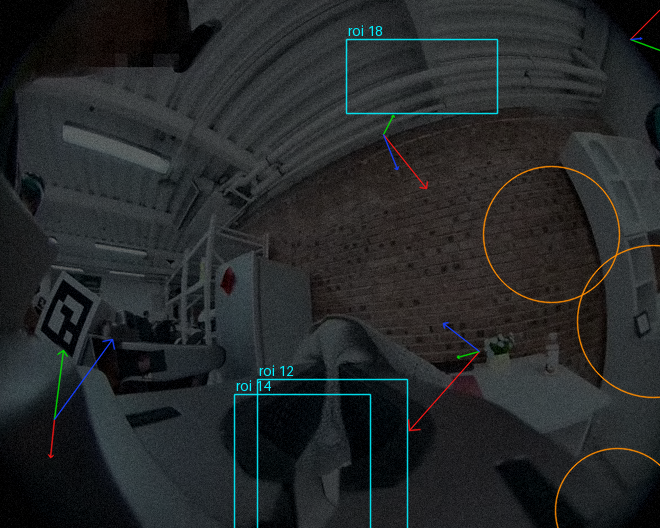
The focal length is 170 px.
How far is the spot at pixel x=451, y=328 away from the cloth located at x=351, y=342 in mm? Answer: Looks like 1061 millimeters.
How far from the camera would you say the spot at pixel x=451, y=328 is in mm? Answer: Somewhere near 823 millimeters.
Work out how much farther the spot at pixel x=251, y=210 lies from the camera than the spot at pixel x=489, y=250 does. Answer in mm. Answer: It's 1389 millimeters farther away.
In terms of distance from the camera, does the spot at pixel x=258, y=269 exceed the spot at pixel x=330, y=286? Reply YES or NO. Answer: NO.
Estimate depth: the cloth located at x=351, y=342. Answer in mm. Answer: It's 101 millimeters away.
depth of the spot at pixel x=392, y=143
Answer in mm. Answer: The depth is 1244 millimeters.
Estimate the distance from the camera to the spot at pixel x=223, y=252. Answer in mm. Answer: Estimated at 1605 millimeters.
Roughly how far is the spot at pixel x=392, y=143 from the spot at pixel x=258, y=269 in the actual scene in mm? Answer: Somewhere around 1447 millimeters.
